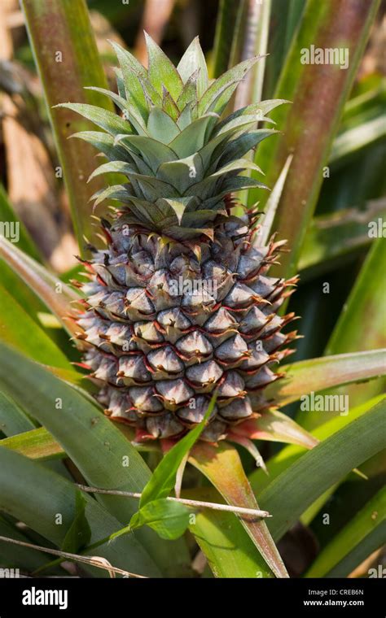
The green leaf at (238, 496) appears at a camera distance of 61.7 cm.
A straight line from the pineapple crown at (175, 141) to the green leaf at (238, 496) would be 22.1 cm long.
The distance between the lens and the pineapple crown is 60.3 cm.
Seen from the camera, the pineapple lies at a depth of 62.7 cm.
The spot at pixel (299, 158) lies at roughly 77.0 cm from the camera.
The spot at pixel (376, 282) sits 78.3 cm from the camera.
